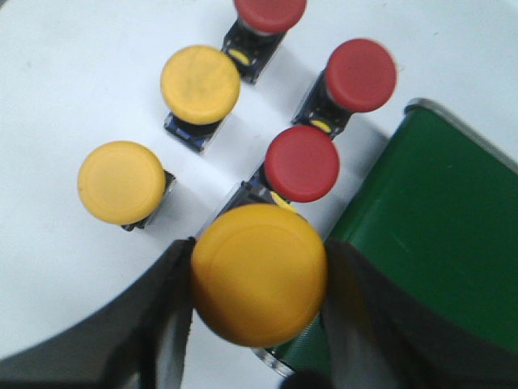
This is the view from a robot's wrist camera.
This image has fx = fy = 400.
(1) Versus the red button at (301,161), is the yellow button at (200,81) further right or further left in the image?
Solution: left
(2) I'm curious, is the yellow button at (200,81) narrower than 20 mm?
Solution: no
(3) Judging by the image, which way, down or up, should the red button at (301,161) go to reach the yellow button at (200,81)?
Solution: up
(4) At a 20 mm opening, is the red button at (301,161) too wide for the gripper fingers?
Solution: yes
